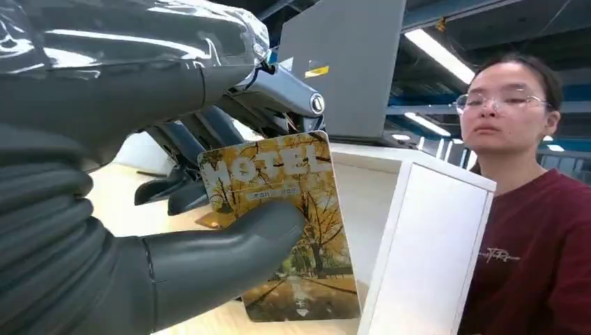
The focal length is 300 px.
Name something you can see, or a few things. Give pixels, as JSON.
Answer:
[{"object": "card", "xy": [322, 234]}]

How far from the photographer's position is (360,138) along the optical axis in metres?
0.450

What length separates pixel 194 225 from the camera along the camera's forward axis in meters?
0.770

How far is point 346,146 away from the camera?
0.481m
